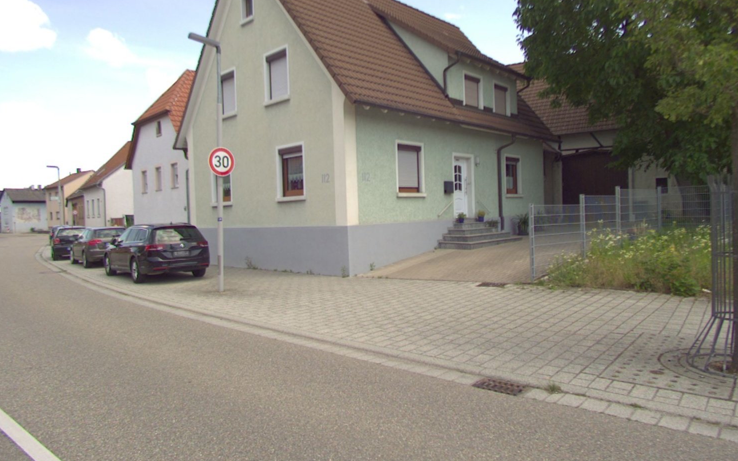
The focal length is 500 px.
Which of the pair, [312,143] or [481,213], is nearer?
[312,143]

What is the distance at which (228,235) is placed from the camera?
1621 centimetres

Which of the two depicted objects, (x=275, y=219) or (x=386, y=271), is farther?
(x=275, y=219)

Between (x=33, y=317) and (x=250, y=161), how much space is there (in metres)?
8.20

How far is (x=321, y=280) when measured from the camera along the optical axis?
38.3ft

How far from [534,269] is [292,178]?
23.9 feet

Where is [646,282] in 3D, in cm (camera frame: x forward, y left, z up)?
(887, -487, -89)

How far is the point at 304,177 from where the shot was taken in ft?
44.0

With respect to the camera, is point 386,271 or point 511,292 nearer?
point 511,292

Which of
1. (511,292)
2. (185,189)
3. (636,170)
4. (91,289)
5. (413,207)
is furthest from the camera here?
(636,170)

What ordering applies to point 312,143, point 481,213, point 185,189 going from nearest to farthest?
point 312,143 < point 481,213 < point 185,189

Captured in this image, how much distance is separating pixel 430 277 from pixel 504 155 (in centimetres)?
854

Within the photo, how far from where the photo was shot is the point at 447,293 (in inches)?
362

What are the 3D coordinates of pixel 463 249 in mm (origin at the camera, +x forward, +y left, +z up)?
(14454, -2724, -522)

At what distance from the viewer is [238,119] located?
15.5 m

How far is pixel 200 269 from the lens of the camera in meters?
13.2

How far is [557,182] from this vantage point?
29288 millimetres

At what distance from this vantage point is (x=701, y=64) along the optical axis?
4.63 metres

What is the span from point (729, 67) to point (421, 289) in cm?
662

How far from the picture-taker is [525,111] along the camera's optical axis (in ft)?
66.0

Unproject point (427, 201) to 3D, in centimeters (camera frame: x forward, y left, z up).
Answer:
(1480, -172, 83)

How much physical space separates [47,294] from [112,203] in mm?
35651

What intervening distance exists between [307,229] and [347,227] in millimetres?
1549
